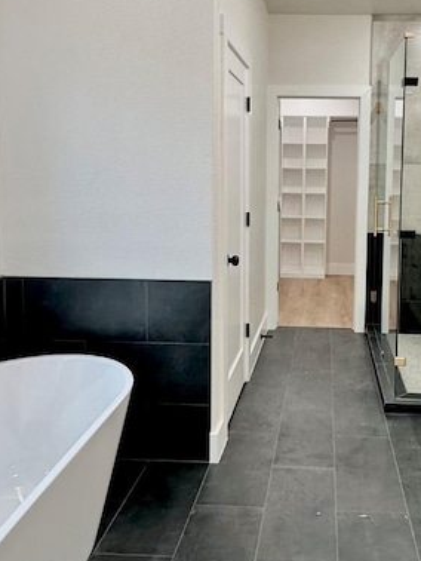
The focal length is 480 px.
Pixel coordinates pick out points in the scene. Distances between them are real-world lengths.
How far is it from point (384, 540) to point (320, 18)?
11.8ft

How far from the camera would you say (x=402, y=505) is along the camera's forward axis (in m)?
2.05

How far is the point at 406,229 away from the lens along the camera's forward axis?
141 inches

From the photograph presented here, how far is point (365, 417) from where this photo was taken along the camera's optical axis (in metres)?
2.73

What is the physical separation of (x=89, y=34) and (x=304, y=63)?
7.03 feet

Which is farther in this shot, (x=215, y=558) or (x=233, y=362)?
(x=233, y=362)

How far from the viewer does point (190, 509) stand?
2.18 m

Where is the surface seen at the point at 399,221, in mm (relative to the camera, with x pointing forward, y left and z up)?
(3268, -1375, 431)

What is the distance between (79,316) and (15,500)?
2.44 feet

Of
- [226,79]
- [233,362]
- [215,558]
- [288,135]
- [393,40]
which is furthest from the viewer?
[288,135]

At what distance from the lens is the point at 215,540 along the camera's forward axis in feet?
6.56

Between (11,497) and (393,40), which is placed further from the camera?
(393,40)

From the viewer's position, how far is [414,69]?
3.24 m

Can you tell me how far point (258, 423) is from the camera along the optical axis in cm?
277

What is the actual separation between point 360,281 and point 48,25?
2.94 metres

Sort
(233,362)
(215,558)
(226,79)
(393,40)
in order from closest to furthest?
(215,558) < (226,79) < (233,362) < (393,40)

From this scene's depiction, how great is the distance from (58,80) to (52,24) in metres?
0.25

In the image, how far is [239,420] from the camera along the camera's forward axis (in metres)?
2.81

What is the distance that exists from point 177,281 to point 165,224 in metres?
0.27

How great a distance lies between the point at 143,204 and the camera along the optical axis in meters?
2.28

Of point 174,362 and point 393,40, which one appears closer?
point 174,362

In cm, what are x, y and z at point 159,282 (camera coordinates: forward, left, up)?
(234, 21, 1)

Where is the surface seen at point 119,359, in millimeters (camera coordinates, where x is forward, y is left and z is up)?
(2453, 388, -338)
